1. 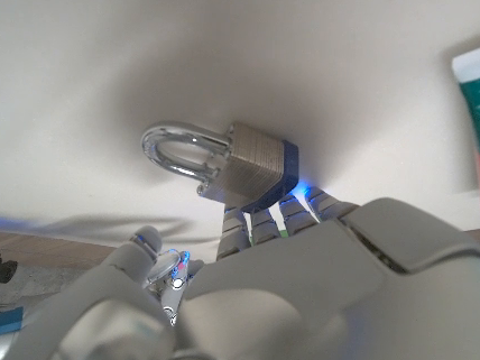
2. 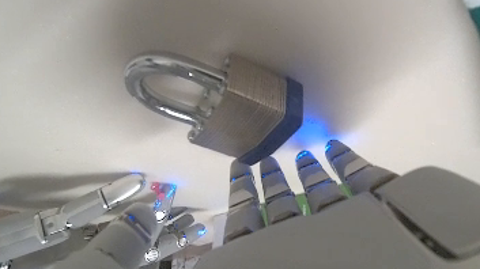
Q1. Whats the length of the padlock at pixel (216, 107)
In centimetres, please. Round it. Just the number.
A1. 7

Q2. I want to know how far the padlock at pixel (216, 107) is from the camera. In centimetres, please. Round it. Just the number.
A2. 12

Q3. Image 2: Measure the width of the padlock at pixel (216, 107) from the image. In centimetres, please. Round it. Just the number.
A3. 4

